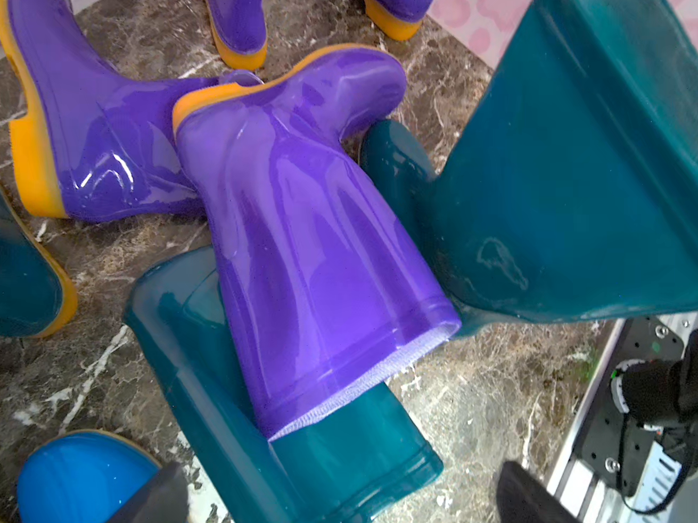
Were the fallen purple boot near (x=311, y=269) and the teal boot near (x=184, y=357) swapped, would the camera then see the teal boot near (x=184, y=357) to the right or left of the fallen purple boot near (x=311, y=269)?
right
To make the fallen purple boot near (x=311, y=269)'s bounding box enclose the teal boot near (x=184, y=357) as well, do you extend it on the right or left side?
left
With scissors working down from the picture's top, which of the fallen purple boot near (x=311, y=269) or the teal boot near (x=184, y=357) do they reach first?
the fallen purple boot
